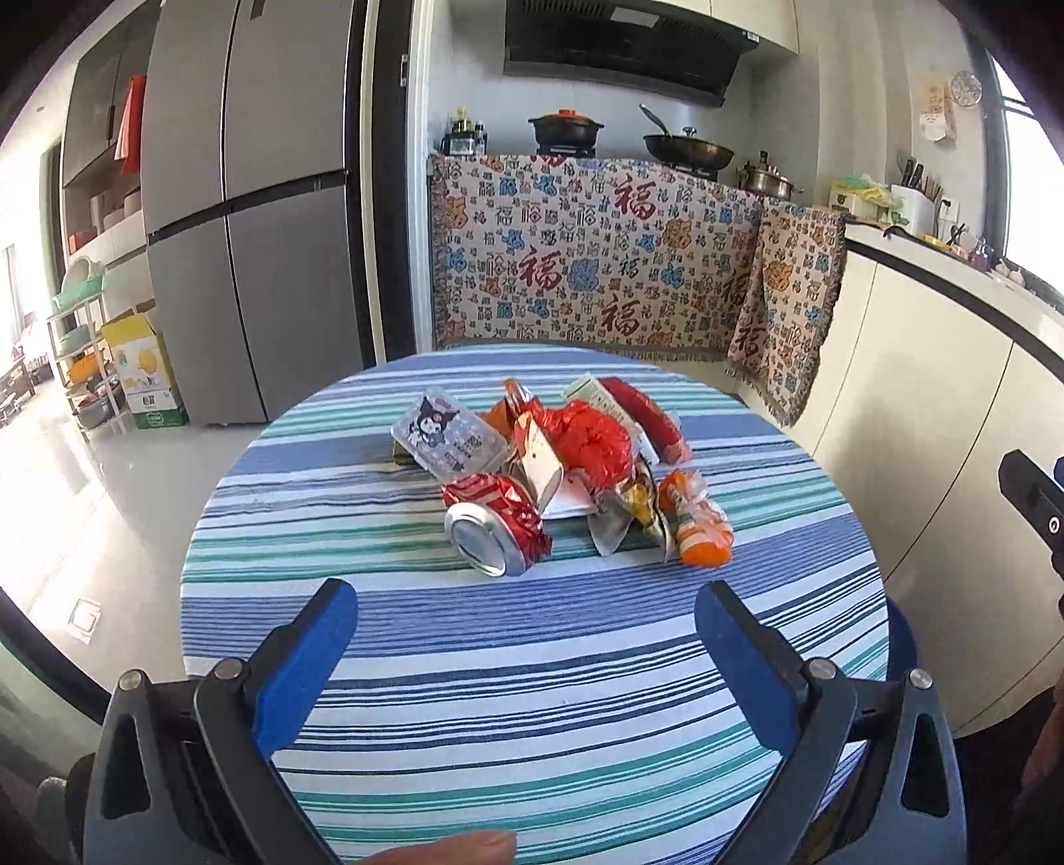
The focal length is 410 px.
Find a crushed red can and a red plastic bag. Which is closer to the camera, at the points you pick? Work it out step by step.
Crushed red can: at (493, 523), depth ≈ 25.5 cm
Red plastic bag: at (592, 442), depth ≈ 29.4 cm
Compare the depths: 25.5 < 29.4
Closer: crushed red can
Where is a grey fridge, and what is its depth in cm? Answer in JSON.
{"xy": [282, 265], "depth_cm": 96.4}
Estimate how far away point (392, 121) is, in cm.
74.8
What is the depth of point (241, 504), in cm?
31.7
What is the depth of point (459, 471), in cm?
32.1
